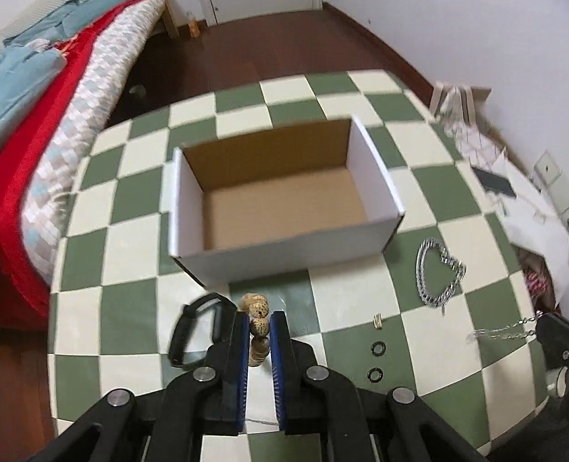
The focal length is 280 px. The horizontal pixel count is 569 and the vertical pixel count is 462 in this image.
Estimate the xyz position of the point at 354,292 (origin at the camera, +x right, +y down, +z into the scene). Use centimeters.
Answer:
(6.4, 5.5, 24.4)

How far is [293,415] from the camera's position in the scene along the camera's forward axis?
6.2 centimetres

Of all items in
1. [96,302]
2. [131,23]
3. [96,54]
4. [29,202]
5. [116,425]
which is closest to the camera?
[116,425]

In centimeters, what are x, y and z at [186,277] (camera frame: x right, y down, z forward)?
(-9.6, 4.5, 26.0)

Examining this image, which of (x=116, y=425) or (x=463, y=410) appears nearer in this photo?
(x=116, y=425)

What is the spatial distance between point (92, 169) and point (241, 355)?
0.415m

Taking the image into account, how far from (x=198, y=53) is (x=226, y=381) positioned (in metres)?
1.867

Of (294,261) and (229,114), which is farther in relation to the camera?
(229,114)

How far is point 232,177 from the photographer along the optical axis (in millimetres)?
297

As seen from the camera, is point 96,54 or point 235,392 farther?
point 96,54

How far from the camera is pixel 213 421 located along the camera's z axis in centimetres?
5.9

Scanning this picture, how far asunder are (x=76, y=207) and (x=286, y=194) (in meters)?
0.302

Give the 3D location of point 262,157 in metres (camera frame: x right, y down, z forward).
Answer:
(-0.022, -0.076, 0.281)

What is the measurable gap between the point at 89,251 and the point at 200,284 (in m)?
0.166

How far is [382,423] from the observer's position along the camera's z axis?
6.2 cm

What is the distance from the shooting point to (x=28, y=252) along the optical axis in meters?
0.296

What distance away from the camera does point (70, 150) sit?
398 millimetres

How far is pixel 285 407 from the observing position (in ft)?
0.212

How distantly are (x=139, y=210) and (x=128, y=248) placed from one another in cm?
5.2

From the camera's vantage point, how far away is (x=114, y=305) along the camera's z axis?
0.812 ft

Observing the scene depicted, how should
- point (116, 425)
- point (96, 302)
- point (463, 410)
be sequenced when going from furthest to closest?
point (96, 302), point (463, 410), point (116, 425)

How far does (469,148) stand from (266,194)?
685 mm

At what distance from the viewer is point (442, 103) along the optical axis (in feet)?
2.043
